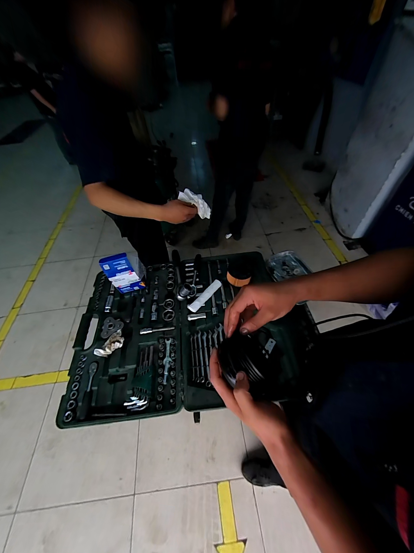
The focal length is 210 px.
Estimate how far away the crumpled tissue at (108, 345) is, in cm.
66.7
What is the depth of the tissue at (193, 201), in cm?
78.4
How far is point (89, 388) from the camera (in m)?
0.608
